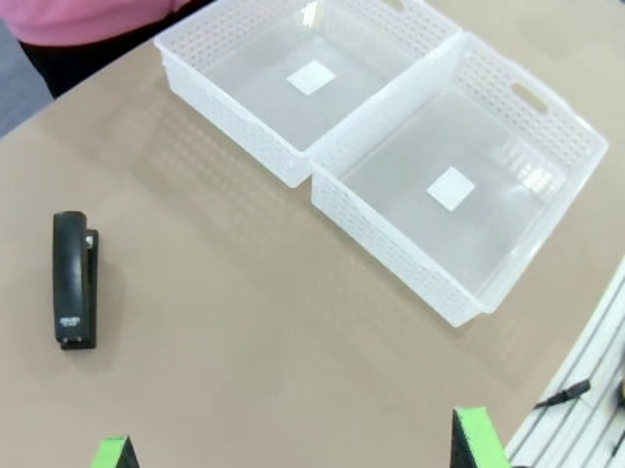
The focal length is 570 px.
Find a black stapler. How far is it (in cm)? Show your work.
Position in the image: (77, 243)
Edges: (75, 212), (75, 348)
Size in pixels = 348 - 212 = 136 px
Real size: about 11.9 cm
Distance from the camera = focal length * real size / size in pixels = 570 * 11.9 / 136 = 49.9 cm
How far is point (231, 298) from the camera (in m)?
0.524
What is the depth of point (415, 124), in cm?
61.9
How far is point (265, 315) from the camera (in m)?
0.519
